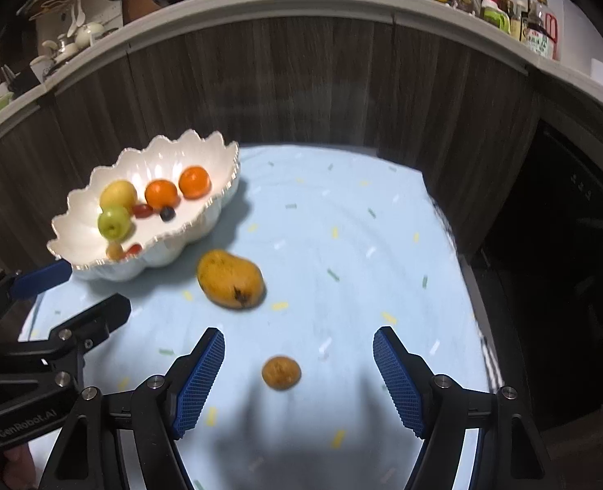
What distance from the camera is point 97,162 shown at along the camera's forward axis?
1.909 feet

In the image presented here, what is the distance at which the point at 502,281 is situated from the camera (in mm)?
543

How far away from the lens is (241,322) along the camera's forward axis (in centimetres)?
20.9

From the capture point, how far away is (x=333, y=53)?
1.291 ft

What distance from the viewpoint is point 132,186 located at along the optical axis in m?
0.294

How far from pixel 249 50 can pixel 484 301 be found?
2.959ft

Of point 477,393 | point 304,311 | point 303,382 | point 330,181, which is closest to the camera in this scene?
point 477,393

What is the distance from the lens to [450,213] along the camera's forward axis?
2.130 feet

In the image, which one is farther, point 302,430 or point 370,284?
point 370,284

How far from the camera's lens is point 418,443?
128 millimetres

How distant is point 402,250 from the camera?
25.9 centimetres

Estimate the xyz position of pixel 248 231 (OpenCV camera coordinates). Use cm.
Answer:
(-6.1, -1.5, 28.7)

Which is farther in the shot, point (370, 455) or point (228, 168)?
point (228, 168)

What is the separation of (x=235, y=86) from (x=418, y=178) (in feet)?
1.361

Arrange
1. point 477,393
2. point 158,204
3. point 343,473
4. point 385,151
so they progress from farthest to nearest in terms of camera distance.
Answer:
point 385,151 > point 158,204 > point 343,473 > point 477,393

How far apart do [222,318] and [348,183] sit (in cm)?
24.9

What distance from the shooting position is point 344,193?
1.091 feet

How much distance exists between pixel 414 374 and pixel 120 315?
0.468 ft

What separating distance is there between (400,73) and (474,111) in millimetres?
198

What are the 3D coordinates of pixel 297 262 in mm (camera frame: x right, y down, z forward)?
(-4, 17, 253)

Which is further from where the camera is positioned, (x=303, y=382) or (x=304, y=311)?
(x=304, y=311)

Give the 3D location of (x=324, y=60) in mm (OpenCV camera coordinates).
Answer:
(47, -373, 407)

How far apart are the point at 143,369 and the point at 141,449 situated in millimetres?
176
